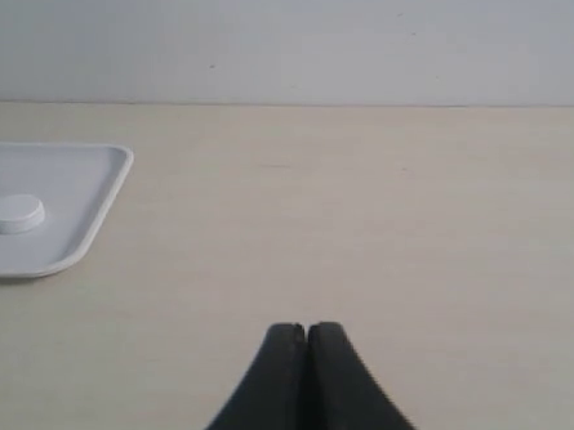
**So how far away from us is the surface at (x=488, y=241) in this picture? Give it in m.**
It's about 0.468 m away.

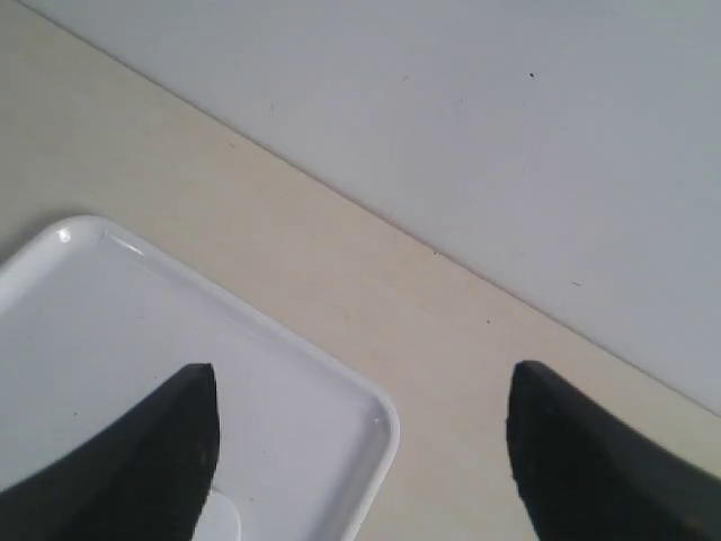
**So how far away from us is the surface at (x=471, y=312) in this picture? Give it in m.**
It's about 0.418 m away.

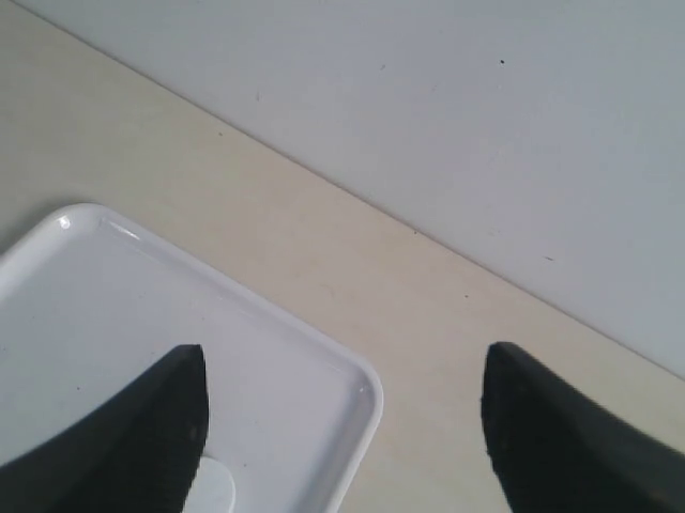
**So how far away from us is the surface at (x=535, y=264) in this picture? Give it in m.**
It's about 0.401 m away.

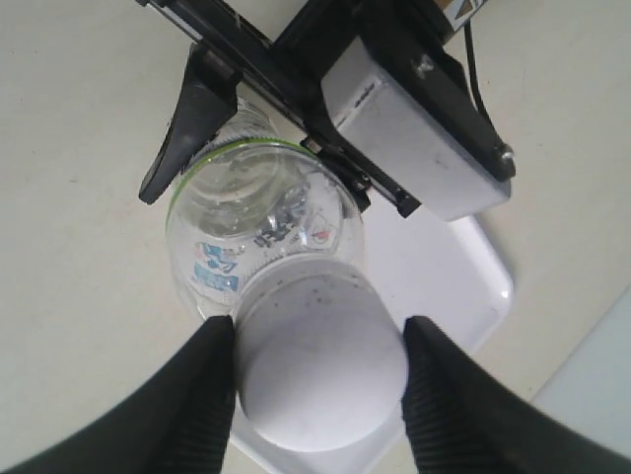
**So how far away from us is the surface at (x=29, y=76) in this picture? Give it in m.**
It's about 0.261 m away.

